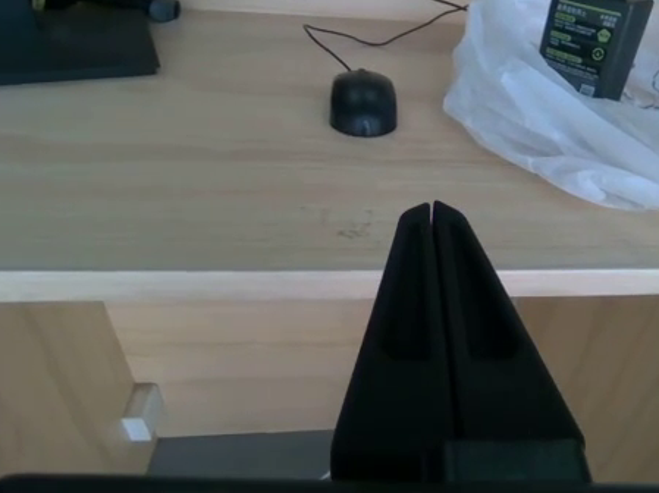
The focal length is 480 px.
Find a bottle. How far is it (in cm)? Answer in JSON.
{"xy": [598, 16], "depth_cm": 32.4}
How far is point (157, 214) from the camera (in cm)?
25.4
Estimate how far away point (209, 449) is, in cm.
99.6
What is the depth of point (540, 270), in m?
0.243
